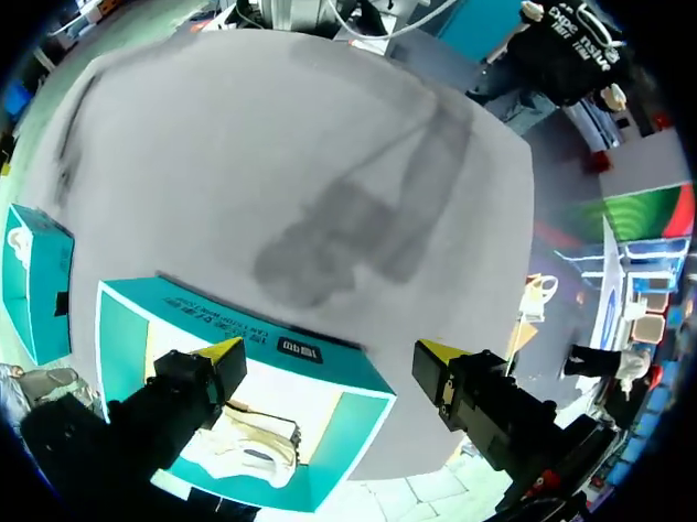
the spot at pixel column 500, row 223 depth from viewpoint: 43 centimeters
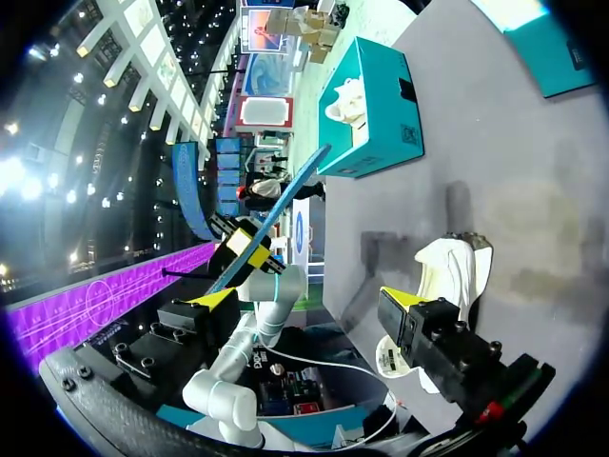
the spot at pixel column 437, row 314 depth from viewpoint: 6 centimeters
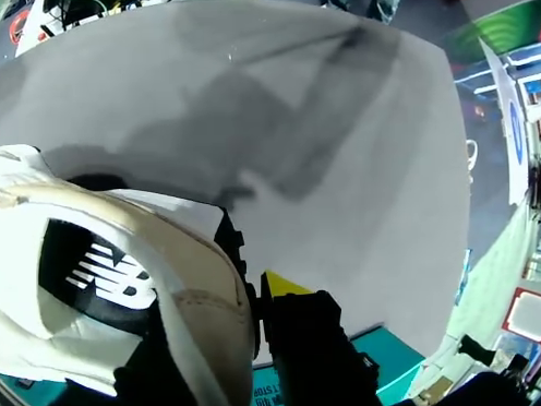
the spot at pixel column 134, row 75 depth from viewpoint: 23 centimeters
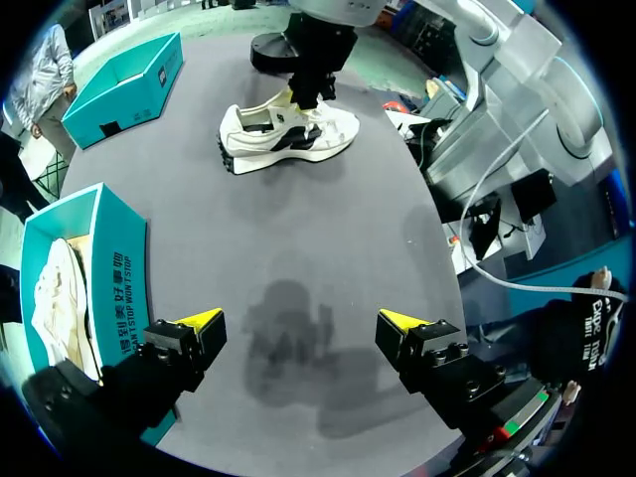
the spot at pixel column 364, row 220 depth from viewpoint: 39 centimeters
